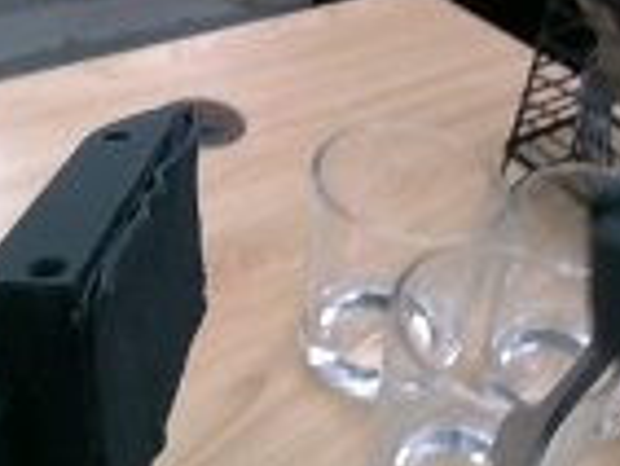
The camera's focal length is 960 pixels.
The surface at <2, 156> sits 47.0 cm from the camera.
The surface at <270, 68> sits 57.2 cm from the camera.
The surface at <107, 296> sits 7.4 cm from the camera.
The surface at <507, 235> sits 33.0 cm from the camera.
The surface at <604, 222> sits 13.9 cm from the camera.
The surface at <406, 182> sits 38.1 cm from the camera.
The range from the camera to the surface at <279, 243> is 44.3 cm.
